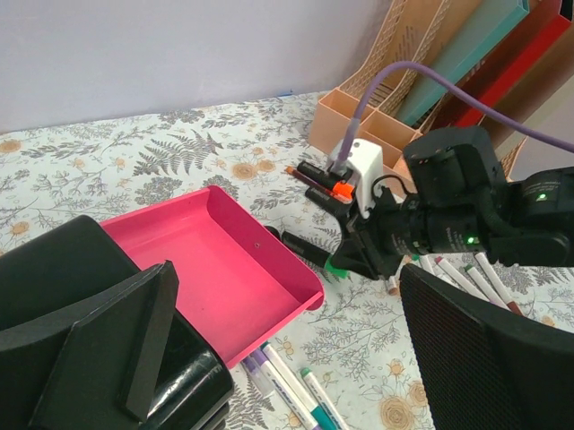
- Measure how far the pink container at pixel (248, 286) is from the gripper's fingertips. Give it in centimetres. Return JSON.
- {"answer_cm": 24.1}
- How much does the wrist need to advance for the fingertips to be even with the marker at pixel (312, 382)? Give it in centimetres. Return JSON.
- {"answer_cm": 5.5}
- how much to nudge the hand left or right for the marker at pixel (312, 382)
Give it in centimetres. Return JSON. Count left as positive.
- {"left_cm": -2.6}
